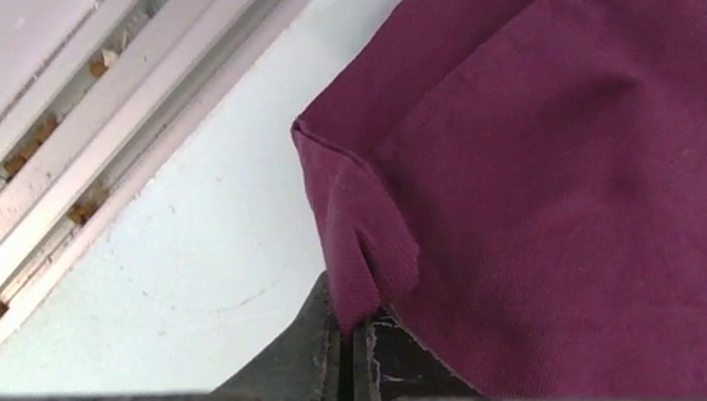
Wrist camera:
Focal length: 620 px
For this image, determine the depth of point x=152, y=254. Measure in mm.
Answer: Its depth is about 204 mm.
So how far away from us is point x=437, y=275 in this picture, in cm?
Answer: Depth: 17.7 cm.
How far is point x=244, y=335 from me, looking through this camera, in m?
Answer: I'd say 0.207 m.
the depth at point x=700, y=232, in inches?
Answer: 7.0 in or so.
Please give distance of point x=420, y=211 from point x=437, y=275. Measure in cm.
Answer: Estimated: 1.9 cm.
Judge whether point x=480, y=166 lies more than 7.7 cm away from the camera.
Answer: Yes
